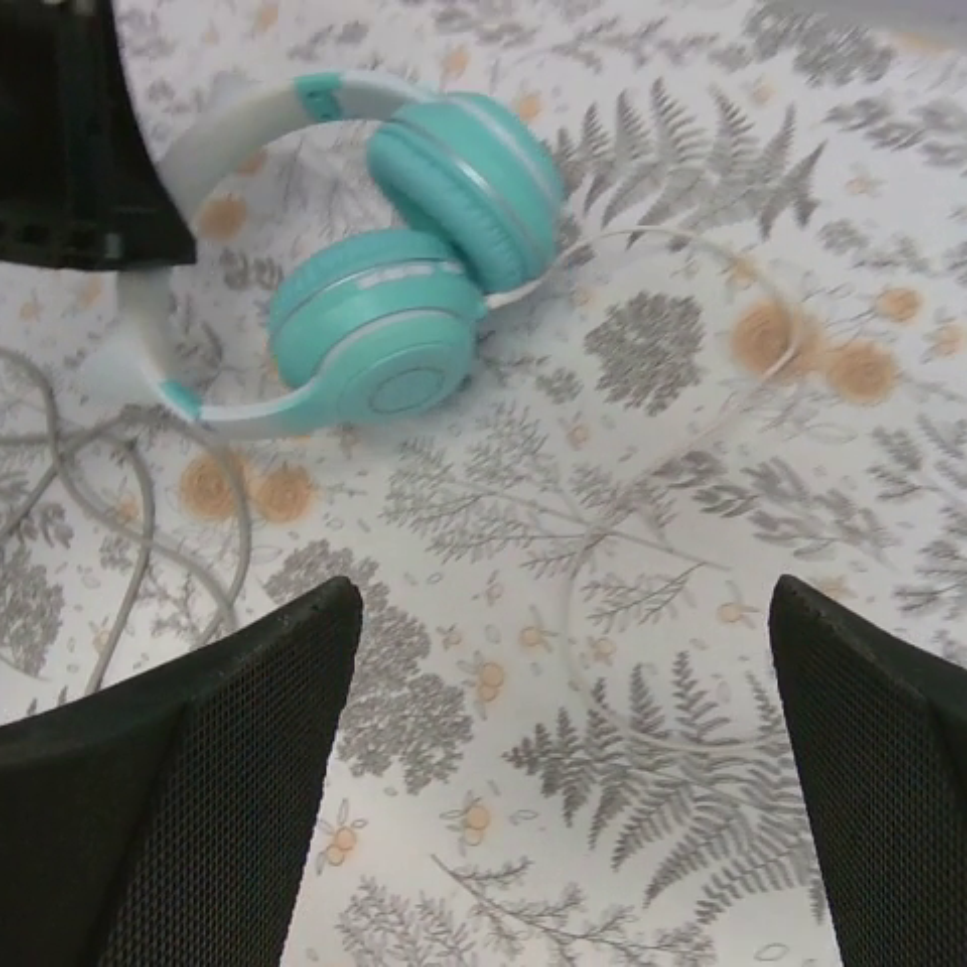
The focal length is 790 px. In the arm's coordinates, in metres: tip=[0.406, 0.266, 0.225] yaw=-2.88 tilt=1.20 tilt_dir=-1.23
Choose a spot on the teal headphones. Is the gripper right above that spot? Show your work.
Teal headphones: at (373, 321)
Going straight down, the gripper lands at: (657, 683)
Offset right in the image ≈ -0.094 m
Offset up in the image ≈ 0.126 m
Image right, in the arm's axes = (cos(yaw), sin(yaw)) = (cos(-2.88), sin(-2.88)) = (-0.966, -0.259)
Image up, in the arm's axes = (-sin(yaw), cos(yaw)) = (0.259, -0.966)
Move = offset right × image right + offset up × image up = -0.094 × (-0.966, -0.259) + 0.126 × (0.259, -0.966) = (0.123, -0.097) m
Goal = tip + move = (0.406, 0.266) + (0.123, -0.097) = (0.529, 0.169) m
Distance to move = √(0.123² + (-0.097)²) = 0.157 m
Lined up (within 0.02 m)? 0.157 ≥ 0.02, so no
